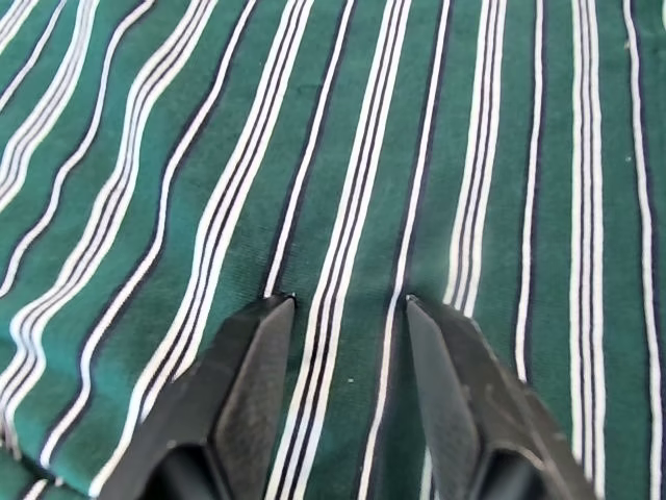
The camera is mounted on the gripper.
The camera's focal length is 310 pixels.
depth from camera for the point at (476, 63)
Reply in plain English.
The point at (476, 63) lies at roughly 121 millimetres from the camera.

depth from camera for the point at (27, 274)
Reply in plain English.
The point at (27, 274) lies at roughly 106 millimetres from the camera.

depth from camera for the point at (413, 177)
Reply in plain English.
The point at (413, 177) lies at roughly 111 millimetres from the camera.

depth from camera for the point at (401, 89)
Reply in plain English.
The point at (401, 89) lies at roughly 119 millimetres from the camera.

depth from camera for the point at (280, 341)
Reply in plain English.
The point at (280, 341) lies at roughly 79 millimetres from the camera.

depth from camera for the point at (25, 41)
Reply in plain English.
The point at (25, 41) lies at roughly 130 millimetres from the camera.

